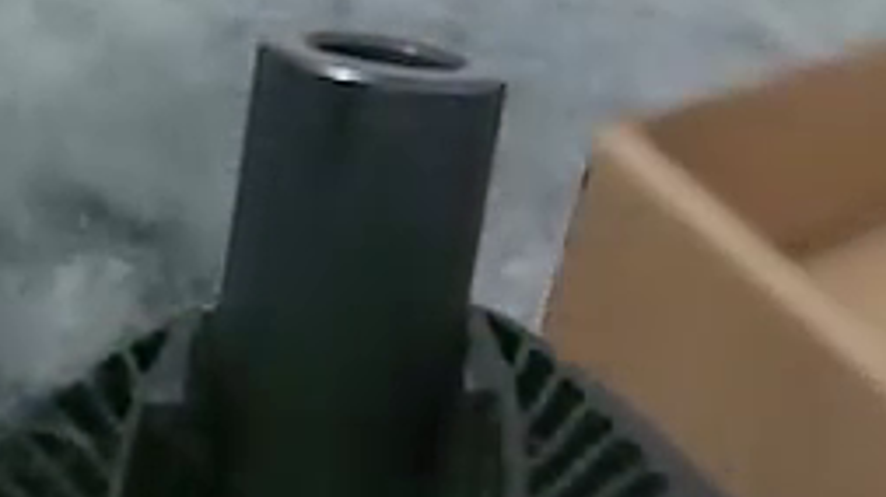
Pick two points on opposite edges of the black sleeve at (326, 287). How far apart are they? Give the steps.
Actual size: about 1.9 cm
Opposite edges: (225, 270), (470, 311)
Size in the image = sqrt((470 - 225)^2 + (311 - 270)^2) = 248 px
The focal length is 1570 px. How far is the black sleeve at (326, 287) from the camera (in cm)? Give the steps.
Distance = focal length * actual size / size in the image = 1570 * 1.9 / 248 = 12.0 cm
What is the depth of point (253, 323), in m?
0.118
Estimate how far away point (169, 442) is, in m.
0.112
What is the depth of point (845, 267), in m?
0.266
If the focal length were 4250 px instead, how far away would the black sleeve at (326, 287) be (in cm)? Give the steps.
Distance = focal length * actual size / size in the image = 4250 * 1.9 / 248 = 32.6 cm
